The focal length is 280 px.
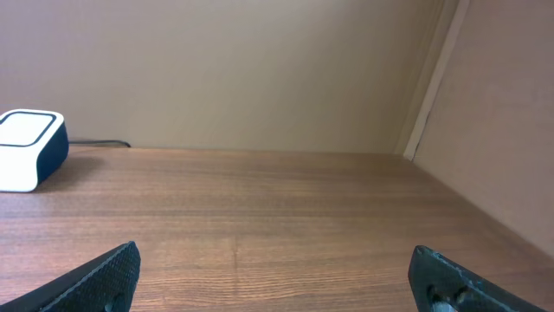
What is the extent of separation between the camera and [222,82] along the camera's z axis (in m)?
0.573

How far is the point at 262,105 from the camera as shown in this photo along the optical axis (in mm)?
611

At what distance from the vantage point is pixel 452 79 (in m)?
0.636

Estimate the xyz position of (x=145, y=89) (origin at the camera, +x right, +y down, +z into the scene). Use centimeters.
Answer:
(-25.1, -12.7, 54.6)

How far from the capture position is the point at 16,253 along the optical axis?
31.0 centimetres

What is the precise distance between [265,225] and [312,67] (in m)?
0.359

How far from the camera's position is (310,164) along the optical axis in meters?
0.619

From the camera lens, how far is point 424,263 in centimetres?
8.5

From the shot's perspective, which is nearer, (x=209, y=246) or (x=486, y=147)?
(x=209, y=246)

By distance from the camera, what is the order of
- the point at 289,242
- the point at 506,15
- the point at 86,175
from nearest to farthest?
the point at 289,242 < the point at 86,175 < the point at 506,15

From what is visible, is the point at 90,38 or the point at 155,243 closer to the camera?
the point at 155,243

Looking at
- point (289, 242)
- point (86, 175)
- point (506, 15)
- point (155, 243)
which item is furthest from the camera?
point (506, 15)

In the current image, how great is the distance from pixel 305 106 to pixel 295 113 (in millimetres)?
27

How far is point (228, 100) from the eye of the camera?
590 millimetres

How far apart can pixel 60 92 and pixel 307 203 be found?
497mm

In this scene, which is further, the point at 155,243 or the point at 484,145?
the point at 484,145

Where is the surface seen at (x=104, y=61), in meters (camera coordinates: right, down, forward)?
(-0.312, -0.170, 0.510)

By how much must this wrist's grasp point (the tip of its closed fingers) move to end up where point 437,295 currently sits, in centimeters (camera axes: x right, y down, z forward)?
(4.6, 0.5, -1.6)

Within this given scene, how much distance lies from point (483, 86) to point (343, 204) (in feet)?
1.259

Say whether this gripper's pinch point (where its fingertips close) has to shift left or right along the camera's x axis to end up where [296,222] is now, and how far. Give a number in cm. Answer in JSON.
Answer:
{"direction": "right", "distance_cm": 3.4}

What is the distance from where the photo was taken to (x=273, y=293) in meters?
0.305

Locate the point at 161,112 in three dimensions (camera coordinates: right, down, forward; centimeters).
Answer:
(-23.1, -8.7, 57.1)

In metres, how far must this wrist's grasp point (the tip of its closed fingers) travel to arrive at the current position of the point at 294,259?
0.279

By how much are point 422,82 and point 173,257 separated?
65.9 cm

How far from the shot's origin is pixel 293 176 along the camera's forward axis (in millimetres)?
557

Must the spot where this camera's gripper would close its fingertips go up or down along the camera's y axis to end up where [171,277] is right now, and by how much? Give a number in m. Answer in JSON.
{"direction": "down", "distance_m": 0.100}

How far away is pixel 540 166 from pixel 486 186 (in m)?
0.097
